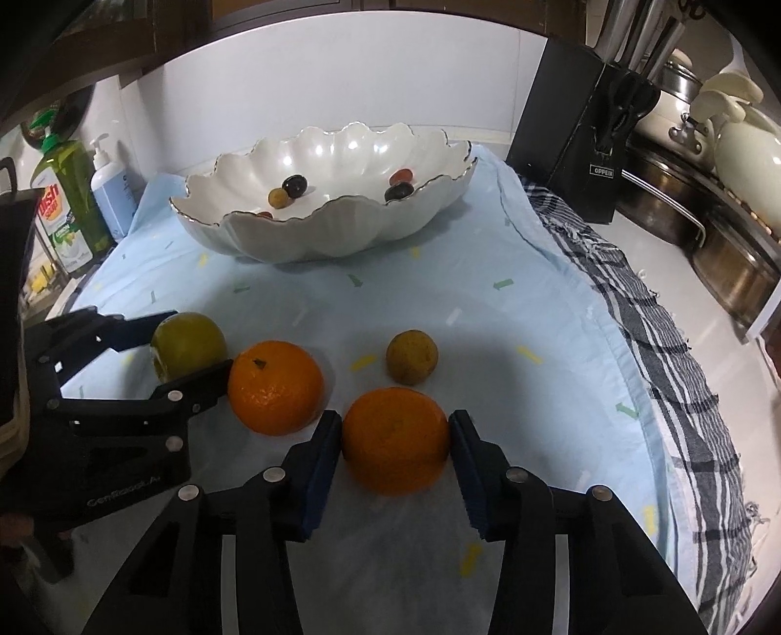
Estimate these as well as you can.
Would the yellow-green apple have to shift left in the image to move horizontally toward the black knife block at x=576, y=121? no
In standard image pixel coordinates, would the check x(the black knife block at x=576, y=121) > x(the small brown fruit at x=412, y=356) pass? yes
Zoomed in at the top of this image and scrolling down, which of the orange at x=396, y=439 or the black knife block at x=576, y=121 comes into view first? the black knife block
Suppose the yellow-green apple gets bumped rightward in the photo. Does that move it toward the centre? yes
